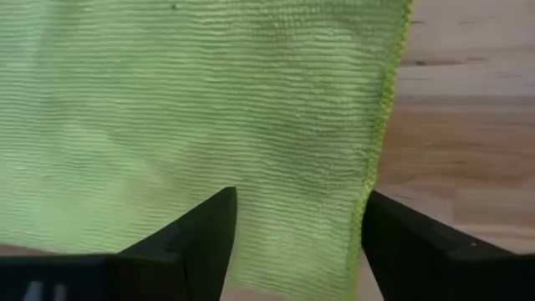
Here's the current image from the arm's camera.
<question>Please report the distance between the fingertips and the cloth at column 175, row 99.
[A] 62 mm [B] 102 mm</question>
<answer>[A]</answer>
